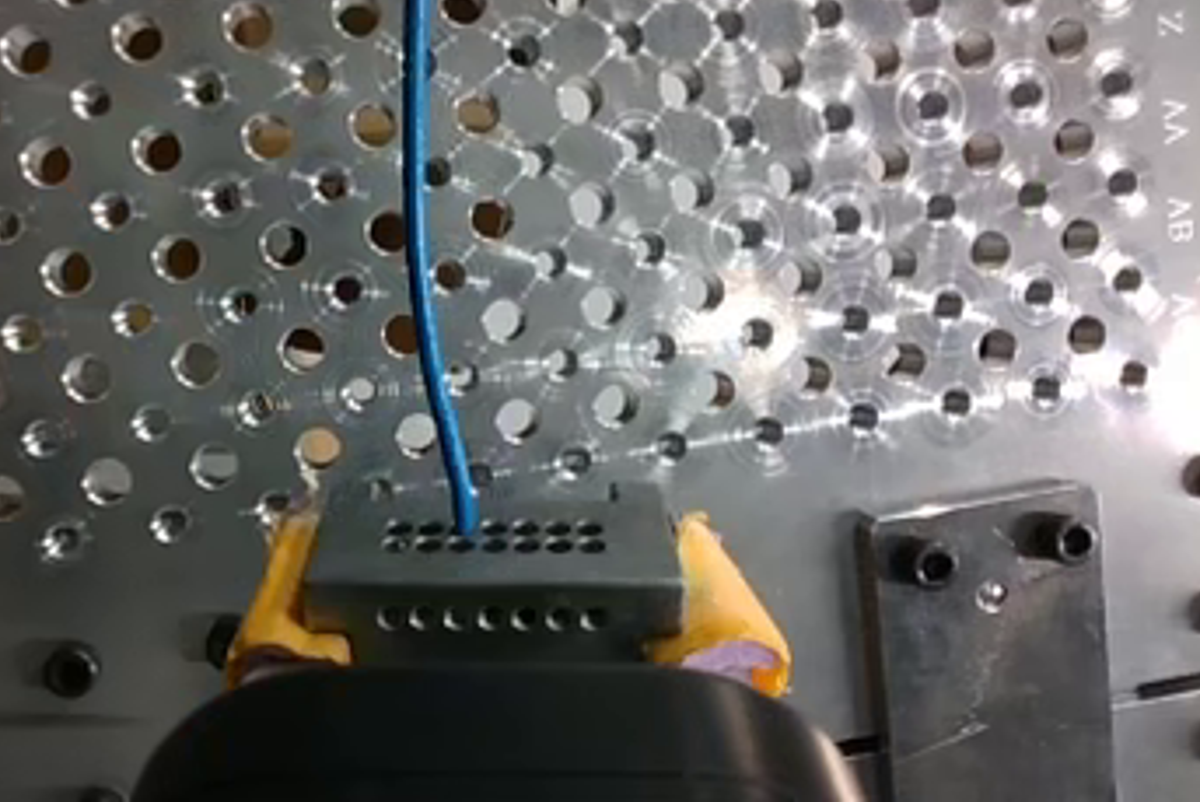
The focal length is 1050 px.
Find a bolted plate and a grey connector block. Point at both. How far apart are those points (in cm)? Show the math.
Bolted plate: pixel (977, 635), depth ≈ 21.9 cm
Grey connector block: pixel (495, 579), depth ≈ 11.8 cm
Difference across the image ≈ 10.6 cm
Depth difference = 21.9 - 11.8 = 10.1 cm
Straight-line distance = √(difference across the image² + depth difference²) = √(10.6² + 10.1²) = 14.6 cm
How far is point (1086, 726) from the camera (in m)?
0.224
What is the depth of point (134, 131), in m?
0.195
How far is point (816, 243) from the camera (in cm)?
21.2
